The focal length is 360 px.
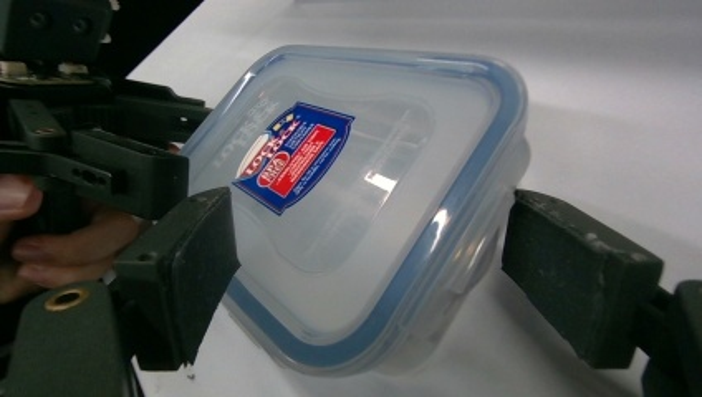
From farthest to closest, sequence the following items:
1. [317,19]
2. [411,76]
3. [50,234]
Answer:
[317,19] > [50,234] > [411,76]

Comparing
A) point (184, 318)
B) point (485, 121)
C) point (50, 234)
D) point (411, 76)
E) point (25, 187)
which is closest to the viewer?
point (184, 318)

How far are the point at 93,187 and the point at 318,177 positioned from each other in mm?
77

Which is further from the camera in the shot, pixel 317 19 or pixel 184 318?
pixel 317 19

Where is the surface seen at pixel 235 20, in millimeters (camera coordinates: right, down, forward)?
(-115, -178, 360)

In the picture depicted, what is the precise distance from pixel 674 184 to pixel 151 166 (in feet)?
0.508

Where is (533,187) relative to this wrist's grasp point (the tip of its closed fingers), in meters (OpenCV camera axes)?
(0.055, -0.010, 0.012)

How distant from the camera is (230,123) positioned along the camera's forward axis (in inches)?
5.52

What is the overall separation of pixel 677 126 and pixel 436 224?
9.5 centimetres

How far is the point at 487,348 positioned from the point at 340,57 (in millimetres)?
104

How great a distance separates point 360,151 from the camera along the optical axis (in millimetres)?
97

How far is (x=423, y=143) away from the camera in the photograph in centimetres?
8.9

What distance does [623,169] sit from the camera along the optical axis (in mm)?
113

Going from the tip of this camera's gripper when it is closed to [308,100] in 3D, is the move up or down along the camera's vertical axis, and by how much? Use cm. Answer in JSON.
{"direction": "up", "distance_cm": 4.0}

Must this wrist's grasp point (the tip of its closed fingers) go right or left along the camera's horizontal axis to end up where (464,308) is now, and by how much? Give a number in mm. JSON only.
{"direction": "right", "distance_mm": 28}

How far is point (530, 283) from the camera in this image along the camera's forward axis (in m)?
0.082

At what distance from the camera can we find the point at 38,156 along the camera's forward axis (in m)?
0.117

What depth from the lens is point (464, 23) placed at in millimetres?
188

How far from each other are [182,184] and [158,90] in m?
0.105

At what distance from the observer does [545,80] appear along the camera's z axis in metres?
0.145

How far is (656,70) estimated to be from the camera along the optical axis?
12.4cm

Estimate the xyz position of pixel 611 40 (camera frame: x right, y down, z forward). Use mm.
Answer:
(102, -61, 139)

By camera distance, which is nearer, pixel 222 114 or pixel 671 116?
pixel 671 116

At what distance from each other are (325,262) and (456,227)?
0.103 feet

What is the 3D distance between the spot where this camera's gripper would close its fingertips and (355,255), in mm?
31

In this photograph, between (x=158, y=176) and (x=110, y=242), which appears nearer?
(x=158, y=176)

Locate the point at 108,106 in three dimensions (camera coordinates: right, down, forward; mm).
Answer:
(-117, -44, 173)
